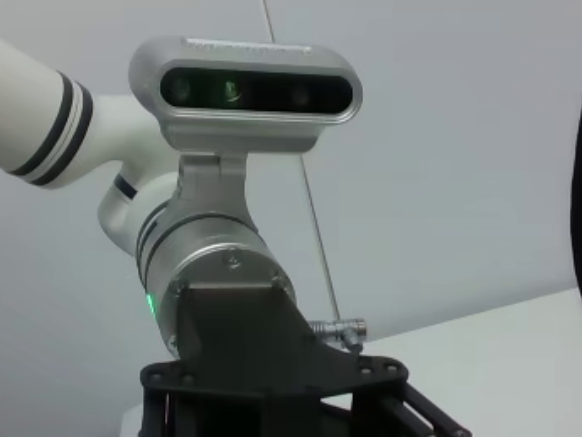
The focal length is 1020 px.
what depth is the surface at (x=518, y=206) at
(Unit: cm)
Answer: Depth: 86.0 cm.
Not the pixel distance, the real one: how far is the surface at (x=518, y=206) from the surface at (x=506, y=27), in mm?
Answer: roughly 147 mm
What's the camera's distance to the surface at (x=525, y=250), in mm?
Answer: The surface at (x=525, y=250) sits about 866 mm away.
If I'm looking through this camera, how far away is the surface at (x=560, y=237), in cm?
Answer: Roughly 86.9 cm.
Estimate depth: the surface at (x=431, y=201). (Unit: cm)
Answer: 84.9 cm from the camera.
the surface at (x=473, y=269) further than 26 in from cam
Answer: Yes.
